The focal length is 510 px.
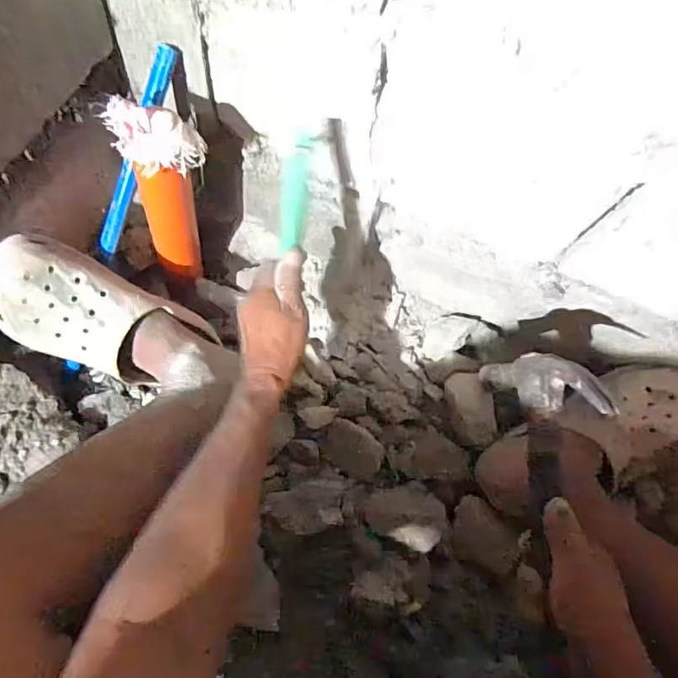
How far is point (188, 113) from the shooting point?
1.886 feet

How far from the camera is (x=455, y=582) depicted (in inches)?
25.25

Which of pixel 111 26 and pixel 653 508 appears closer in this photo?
pixel 111 26

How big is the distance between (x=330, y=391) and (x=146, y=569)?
36.3 cm

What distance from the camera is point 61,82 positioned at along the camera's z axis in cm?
47.7

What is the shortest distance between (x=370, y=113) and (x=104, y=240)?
31.9 centimetres

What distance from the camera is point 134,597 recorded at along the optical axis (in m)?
0.305

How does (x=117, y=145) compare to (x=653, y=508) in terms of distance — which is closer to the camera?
(x=117, y=145)

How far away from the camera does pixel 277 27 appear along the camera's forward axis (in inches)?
17.39

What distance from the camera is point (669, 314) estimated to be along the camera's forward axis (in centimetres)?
56.5

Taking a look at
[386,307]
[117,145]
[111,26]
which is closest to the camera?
[117,145]

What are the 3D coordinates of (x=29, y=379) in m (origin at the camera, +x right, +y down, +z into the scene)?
(-0.359, 0.047, 0.564)

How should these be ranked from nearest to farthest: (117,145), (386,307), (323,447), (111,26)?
(117,145) < (111,26) < (323,447) < (386,307)

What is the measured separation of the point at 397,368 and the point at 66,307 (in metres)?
0.415

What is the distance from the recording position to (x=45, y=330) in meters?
0.522

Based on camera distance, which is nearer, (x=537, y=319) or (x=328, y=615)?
(x=328, y=615)

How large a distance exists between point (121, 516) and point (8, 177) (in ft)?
1.099

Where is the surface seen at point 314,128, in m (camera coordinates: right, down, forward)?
(-0.026, -0.214, 0.520)

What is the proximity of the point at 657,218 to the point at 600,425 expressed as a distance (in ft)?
0.934

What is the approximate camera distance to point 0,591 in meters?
0.300

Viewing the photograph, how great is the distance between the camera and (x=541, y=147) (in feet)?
1.505

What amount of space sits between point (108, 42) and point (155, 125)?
14.7cm

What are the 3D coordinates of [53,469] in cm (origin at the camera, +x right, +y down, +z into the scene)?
(-23.4, 10.7, 40.1)
